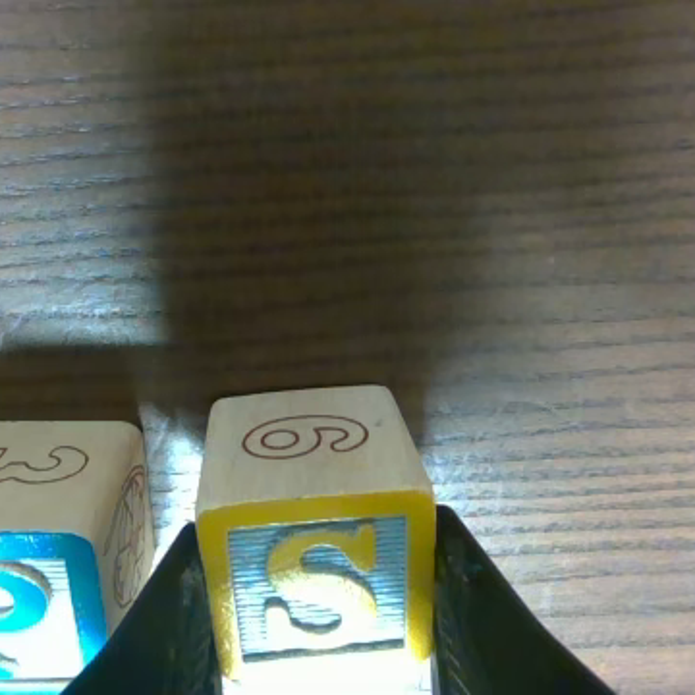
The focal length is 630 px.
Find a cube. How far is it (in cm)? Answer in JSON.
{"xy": [313, 502], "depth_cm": 7.7}
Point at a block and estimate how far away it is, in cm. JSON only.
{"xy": [8, 553], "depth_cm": 7.9}
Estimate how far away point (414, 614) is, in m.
0.067
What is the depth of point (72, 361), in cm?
10.2
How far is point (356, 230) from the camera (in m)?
0.096
